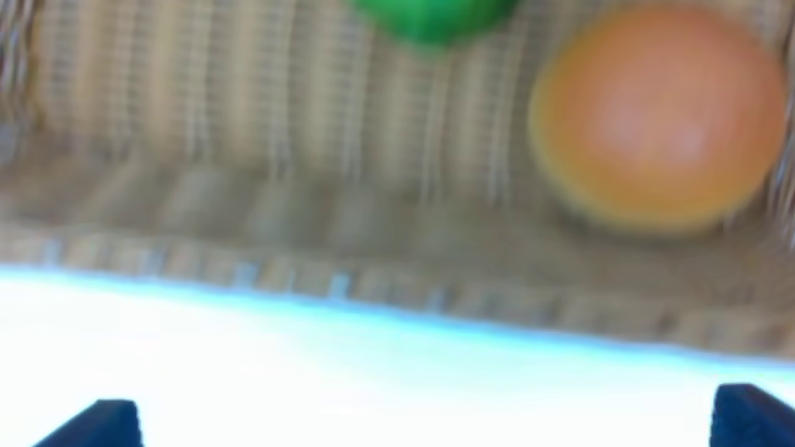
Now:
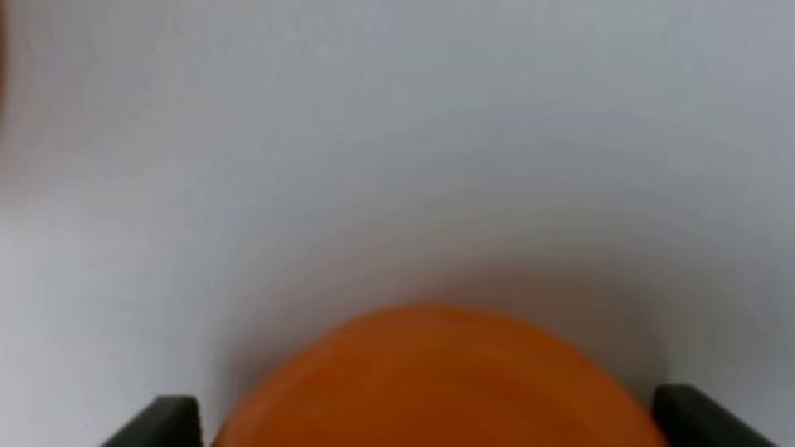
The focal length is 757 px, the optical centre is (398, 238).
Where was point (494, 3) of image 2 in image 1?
out of view
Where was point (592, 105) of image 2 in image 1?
out of view
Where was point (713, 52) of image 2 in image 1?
out of view
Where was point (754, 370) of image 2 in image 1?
out of view
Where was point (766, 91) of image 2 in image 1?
out of view
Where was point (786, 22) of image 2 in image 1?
out of view
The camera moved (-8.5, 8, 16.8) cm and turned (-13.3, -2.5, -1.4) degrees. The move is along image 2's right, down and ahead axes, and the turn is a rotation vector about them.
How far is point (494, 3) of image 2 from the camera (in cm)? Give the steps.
Same point in image 1: out of view, so can't triangulate
Estimated depth ≈ 11.4 cm
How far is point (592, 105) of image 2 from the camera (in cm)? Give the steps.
Same point in image 1: out of view, so can't triangulate
Estimated depth ≈ 11.7 cm
